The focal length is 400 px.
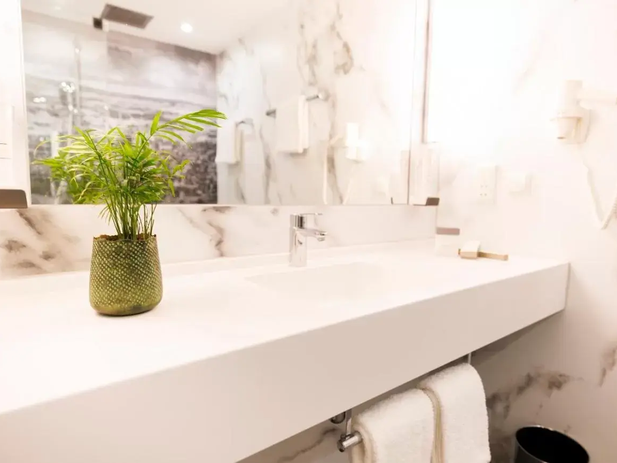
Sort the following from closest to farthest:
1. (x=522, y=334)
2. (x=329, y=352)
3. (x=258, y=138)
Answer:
(x=329, y=352)
(x=258, y=138)
(x=522, y=334)

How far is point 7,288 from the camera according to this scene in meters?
0.75

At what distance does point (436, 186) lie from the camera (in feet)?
4.93

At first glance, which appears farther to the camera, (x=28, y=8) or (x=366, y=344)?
(x=28, y=8)

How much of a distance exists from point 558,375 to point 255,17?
139cm

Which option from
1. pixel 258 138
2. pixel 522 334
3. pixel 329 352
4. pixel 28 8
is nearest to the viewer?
pixel 329 352

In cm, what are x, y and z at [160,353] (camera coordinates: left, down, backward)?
(17, 14, -46)

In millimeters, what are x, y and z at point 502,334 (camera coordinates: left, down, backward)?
(-460, 245, -940)

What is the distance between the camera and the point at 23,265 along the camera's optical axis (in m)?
0.77

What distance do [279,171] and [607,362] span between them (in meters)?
1.09

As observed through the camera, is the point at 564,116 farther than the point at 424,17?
No

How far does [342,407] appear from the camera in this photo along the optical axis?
1.96 feet

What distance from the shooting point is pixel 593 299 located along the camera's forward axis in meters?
1.16

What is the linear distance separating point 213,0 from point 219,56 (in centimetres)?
14

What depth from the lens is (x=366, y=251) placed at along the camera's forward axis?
1.34 m

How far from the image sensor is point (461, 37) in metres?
1.44

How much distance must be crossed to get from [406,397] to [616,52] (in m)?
1.08

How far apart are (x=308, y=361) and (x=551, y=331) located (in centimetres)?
105

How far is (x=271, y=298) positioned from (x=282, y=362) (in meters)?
0.22

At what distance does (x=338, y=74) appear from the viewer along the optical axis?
131 centimetres

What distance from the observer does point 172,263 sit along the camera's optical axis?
0.93 metres

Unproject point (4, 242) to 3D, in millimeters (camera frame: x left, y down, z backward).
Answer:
(568, 21, -749)

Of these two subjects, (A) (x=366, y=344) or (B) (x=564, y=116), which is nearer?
(A) (x=366, y=344)
